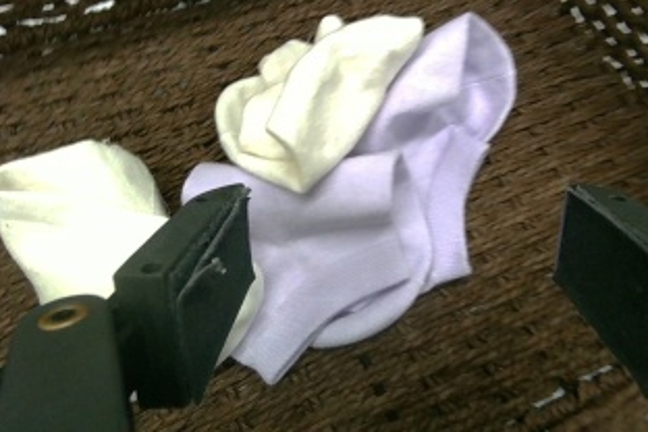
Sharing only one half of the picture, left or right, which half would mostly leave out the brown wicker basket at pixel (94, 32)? Right.
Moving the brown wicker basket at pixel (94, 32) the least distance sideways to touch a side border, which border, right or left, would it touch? Left.
